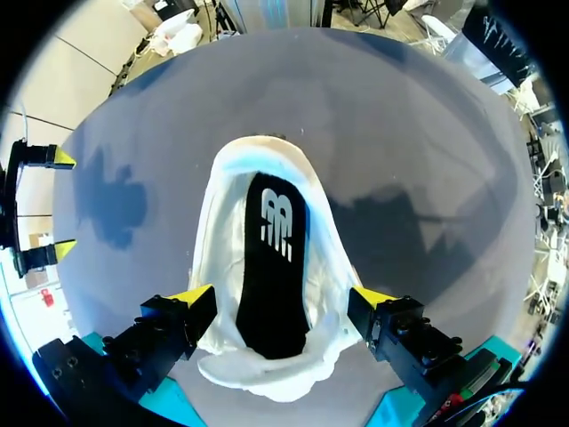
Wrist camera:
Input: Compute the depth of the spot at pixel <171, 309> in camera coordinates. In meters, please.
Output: 0.063 m
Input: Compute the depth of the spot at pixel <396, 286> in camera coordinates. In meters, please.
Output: 0.188 m
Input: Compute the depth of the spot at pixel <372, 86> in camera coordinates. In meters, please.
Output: 0.187 m
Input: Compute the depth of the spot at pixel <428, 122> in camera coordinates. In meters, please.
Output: 0.180 m
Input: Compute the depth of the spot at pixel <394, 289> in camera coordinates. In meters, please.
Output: 0.188 m
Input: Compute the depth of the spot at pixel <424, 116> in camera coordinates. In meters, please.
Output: 0.180 m
